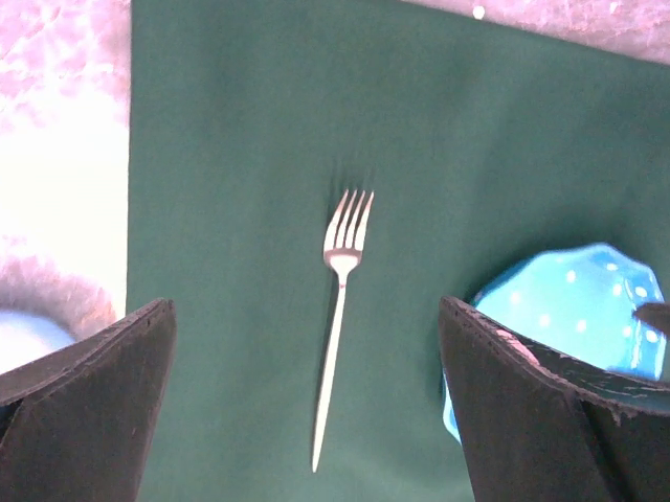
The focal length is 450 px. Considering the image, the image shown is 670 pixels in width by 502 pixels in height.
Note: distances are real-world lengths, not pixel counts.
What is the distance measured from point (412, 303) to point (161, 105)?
0.699ft

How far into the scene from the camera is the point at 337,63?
27.0 cm

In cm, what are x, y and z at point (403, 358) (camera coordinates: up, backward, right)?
(-8.1, -34.5, 5.1)

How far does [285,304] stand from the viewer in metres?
0.306

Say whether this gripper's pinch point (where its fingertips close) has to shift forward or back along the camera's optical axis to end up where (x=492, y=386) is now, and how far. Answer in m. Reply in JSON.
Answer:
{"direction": "back", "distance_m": 0.043}

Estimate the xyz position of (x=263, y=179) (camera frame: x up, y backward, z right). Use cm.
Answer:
(4.4, -27.9, -4.5)

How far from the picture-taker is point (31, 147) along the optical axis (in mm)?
244

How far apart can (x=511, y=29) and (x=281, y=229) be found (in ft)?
0.642

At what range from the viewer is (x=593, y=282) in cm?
35.9

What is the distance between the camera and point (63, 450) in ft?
0.260

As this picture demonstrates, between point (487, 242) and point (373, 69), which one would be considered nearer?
point (373, 69)

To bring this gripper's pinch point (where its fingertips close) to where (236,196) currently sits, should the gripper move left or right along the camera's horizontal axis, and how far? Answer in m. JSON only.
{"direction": "left", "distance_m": 0.051}

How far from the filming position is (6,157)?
0.794 ft

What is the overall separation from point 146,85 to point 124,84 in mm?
12

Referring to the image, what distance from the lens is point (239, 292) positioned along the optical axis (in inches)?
11.61

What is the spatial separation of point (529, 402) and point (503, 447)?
0.72 inches

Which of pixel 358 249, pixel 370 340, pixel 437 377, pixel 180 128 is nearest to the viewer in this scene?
pixel 180 128

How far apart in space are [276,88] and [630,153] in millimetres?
264

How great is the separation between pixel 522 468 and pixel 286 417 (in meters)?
0.264

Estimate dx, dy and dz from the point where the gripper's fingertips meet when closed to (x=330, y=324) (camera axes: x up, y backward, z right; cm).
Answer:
(-3.3, -17.1, 0.6)

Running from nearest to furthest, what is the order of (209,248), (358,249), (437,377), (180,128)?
(180,128) → (209,248) → (358,249) → (437,377)

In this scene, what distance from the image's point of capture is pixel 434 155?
30.4 cm

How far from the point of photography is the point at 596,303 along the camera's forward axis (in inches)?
14.45

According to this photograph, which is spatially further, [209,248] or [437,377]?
[437,377]

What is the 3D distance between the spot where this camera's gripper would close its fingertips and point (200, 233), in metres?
0.151

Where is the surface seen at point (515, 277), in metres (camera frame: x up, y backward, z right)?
(-0.019, -0.322, 0.125)
